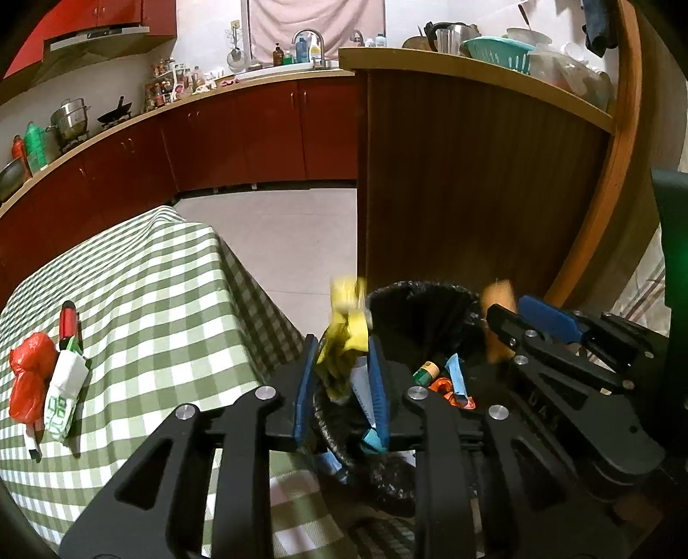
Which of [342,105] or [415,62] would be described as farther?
[342,105]

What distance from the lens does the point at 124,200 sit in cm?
115.0

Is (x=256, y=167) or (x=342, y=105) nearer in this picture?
(x=342, y=105)

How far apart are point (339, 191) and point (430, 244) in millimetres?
1222

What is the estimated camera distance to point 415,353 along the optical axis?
0.31 meters

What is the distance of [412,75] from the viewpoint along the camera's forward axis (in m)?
0.33

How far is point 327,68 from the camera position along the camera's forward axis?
4.791ft

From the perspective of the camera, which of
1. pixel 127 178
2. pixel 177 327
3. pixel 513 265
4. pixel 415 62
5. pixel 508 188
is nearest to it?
pixel 177 327

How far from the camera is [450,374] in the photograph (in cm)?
28.1

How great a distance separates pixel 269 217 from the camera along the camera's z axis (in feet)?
4.78

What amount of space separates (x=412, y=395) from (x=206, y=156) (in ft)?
6.34

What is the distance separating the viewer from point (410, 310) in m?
0.29

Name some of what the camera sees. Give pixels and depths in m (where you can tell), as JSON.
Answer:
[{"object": "white-green wrapper", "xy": [65, 387]}, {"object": "red plastic bag", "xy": [28, 379]}, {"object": "crumpled yellow wrapper", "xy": [346, 327], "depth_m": 0.127}]

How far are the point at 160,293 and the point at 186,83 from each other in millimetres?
2213

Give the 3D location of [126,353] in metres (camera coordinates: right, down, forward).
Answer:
(-0.162, 0.056, 0.141)

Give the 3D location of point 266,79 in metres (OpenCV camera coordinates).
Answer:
(-0.447, -1.132, 1.149)

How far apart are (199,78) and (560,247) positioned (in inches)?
95.57

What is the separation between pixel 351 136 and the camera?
1411 mm
